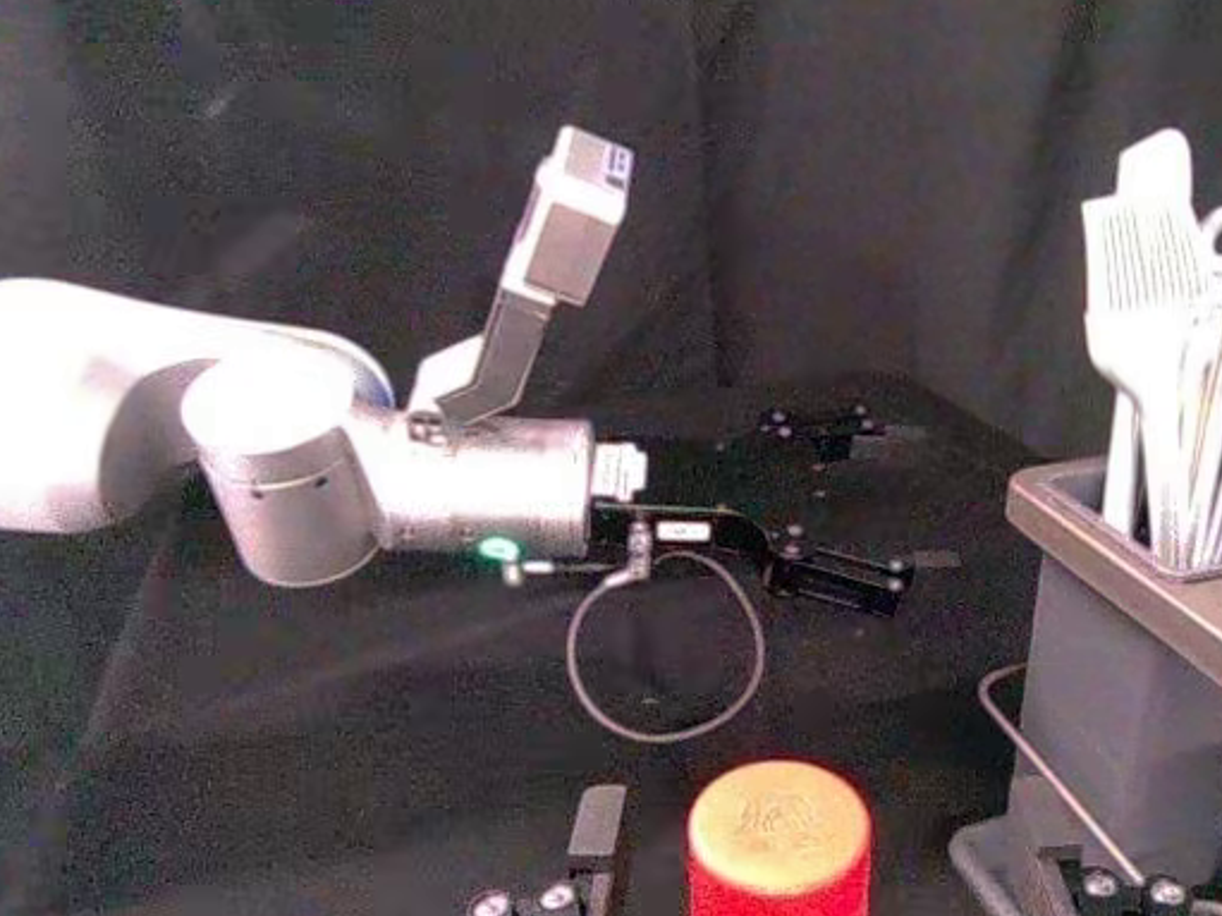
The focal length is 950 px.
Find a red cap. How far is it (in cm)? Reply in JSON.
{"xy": [780, 876], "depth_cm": 14.0}
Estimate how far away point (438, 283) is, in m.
0.74
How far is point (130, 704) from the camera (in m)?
0.45
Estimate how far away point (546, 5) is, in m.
0.67
